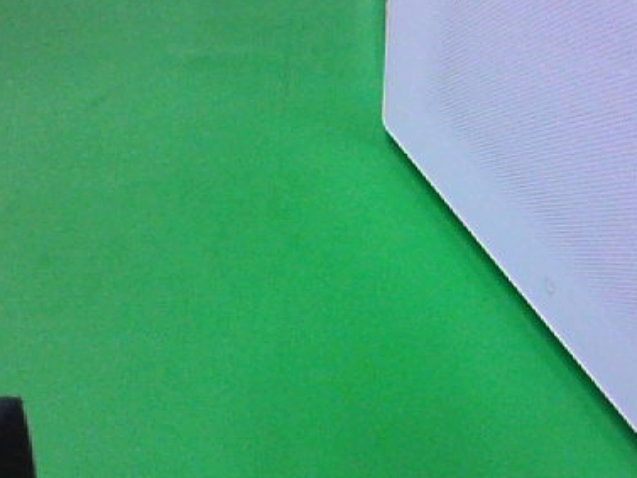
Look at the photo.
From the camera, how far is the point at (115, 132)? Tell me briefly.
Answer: The camera is 546 mm from the point at (115, 132).
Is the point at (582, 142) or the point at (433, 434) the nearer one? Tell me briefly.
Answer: The point at (582, 142) is the nearer one.
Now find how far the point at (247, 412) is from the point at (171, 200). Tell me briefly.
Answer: Best guess: 154 mm.
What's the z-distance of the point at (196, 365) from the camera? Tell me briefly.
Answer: 423 mm.
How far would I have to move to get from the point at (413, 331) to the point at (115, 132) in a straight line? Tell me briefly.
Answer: Somewhere around 244 mm.
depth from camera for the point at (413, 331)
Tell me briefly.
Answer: I'd estimate 428 mm.
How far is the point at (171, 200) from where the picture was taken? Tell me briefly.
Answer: Maybe 501 mm.
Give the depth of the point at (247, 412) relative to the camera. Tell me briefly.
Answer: Roughly 403 mm.
